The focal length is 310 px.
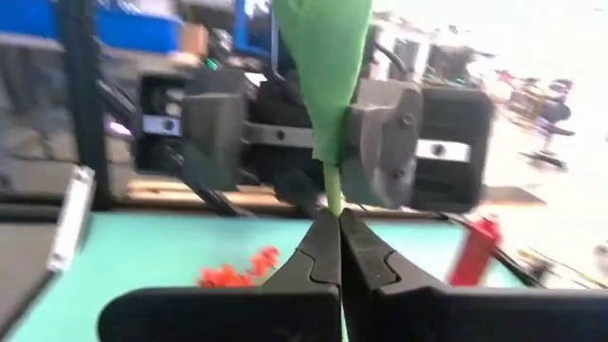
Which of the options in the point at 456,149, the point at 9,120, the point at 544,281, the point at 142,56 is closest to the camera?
the point at 456,149

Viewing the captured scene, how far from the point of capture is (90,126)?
0.45 metres

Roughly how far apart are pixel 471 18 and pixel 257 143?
180.54 inches

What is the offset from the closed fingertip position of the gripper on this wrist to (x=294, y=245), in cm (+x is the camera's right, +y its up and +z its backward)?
(-3.5, -10.7, -41.7)

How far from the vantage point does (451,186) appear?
15.5 cm

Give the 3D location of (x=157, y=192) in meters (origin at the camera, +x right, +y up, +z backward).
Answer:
(-0.301, -0.039, -0.606)

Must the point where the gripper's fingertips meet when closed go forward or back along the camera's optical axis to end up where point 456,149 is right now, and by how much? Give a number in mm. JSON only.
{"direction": "forward", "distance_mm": 42}

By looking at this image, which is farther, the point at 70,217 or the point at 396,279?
the point at 70,217

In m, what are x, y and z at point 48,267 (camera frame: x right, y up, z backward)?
(-0.356, -0.130, -0.415)

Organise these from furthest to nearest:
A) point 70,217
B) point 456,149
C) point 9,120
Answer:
point 9,120 > point 70,217 > point 456,149

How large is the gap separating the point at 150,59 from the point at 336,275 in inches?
83.08

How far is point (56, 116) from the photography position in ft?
8.14

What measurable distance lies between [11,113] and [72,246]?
286.6 centimetres

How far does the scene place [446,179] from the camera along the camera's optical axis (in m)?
0.15

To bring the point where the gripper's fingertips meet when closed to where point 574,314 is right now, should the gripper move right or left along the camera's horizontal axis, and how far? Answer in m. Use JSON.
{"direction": "right", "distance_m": 0.020}

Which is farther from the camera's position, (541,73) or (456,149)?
(541,73)

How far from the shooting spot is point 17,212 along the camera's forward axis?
498 mm

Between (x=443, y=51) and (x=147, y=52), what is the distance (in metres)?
3.61

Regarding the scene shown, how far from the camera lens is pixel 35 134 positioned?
8.190 feet

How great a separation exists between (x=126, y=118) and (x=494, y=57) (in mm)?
4595

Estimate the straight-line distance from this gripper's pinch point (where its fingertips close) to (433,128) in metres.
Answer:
0.08

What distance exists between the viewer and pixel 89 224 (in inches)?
19.55

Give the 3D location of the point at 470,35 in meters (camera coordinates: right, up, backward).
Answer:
(2.056, 1.743, -3.879)

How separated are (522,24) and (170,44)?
4.06 meters

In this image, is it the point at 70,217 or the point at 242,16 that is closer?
the point at 70,217

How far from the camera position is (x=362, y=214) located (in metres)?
0.69

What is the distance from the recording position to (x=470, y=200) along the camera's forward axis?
0.16 metres
